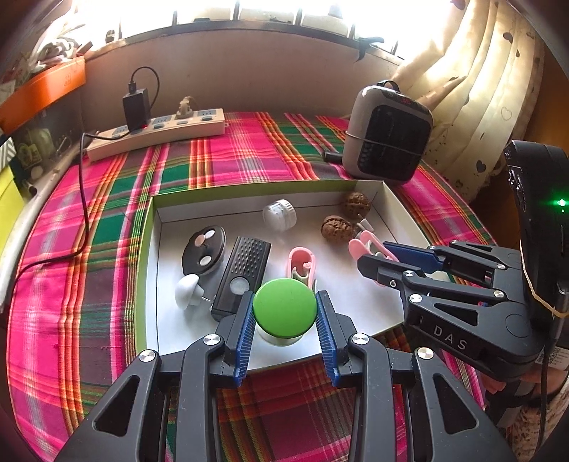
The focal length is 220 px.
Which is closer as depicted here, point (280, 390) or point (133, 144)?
point (280, 390)

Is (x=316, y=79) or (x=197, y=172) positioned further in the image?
(x=316, y=79)

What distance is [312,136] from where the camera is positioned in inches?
14.04

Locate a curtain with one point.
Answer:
(480,88)

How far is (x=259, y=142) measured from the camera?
1.026ft

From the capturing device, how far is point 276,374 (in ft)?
0.409

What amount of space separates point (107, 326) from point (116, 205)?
14.0 centimetres

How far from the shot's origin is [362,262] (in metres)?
0.160

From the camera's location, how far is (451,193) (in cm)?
33.2

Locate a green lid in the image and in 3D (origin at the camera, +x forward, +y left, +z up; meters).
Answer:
[284,307], at (0.105, 0.000, -0.032)

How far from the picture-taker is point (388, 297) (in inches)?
6.74

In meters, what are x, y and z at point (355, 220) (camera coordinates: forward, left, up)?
(0.221, -0.074, 0.022)

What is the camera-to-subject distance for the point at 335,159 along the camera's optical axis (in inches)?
11.79

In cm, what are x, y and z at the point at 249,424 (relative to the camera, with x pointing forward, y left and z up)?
(10.1, 2.2, -11.5)

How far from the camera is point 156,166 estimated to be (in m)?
0.245

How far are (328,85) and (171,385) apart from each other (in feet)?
1.920

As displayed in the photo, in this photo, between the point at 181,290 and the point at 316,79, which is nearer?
the point at 181,290

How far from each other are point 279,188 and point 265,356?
0.461 feet

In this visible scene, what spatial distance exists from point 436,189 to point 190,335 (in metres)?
0.427
